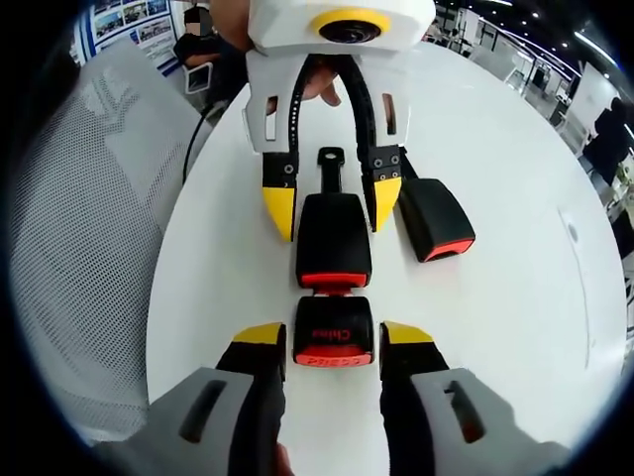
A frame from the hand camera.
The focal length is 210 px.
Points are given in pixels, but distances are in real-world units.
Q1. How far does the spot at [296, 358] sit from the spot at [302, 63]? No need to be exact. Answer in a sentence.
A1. It comes to 17cm.

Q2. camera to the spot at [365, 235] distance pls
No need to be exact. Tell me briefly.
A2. 14cm or so.

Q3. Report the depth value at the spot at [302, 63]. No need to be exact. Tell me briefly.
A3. About 9cm.

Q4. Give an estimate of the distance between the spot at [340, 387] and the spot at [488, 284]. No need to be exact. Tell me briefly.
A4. Somewhere around 16cm.

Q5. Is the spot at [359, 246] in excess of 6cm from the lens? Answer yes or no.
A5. Yes

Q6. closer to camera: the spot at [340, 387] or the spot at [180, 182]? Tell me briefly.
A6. Should be the spot at [340, 387].

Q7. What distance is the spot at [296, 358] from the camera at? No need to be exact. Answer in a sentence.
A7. The spot at [296, 358] sits about 11cm away.

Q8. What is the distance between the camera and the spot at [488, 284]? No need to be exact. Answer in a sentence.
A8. I'd say 15cm.

